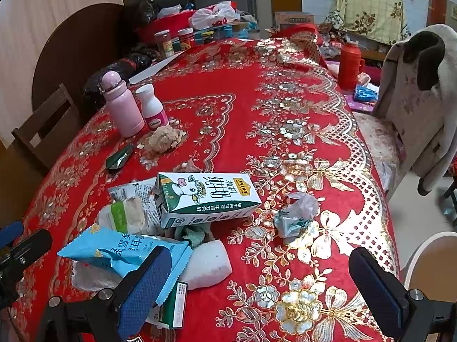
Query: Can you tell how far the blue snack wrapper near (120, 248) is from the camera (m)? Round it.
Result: Looks like 0.17 meters.
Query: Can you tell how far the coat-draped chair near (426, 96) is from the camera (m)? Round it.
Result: Looks like 0.50 meters.
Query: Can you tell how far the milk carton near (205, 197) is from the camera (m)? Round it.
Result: Looks like 0.21 meters.
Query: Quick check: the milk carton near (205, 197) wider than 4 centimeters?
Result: yes
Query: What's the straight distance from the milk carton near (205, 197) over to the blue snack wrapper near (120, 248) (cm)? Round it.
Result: Straight line: 10 centimeters.
